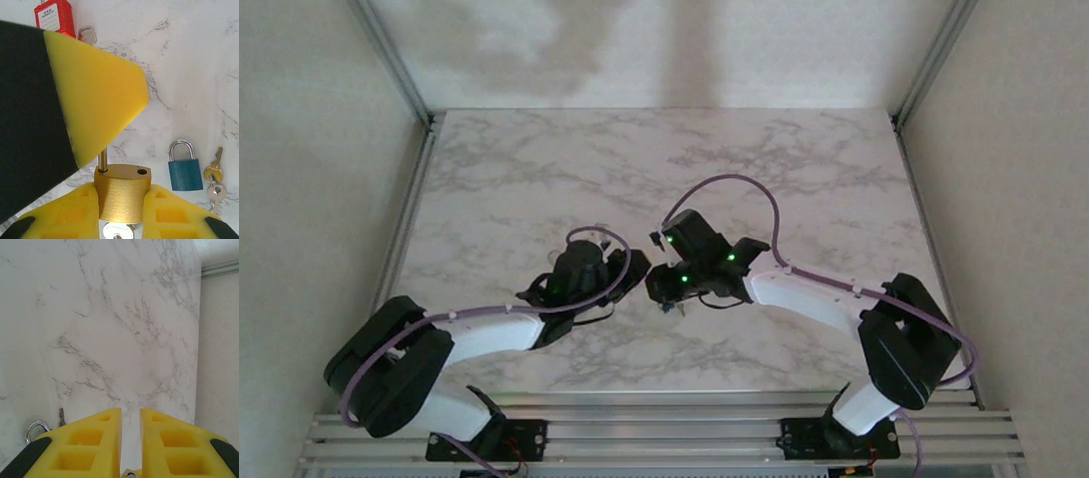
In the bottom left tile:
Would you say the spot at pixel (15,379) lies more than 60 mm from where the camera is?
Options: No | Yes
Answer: Yes
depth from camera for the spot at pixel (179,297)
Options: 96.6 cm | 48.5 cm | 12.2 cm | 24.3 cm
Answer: 48.5 cm
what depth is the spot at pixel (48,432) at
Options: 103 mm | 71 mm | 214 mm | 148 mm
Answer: 71 mm
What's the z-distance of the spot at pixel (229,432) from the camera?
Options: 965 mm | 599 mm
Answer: 599 mm
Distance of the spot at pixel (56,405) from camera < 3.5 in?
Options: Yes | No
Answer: No
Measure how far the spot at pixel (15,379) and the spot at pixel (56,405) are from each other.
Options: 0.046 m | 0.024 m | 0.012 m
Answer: 0.046 m
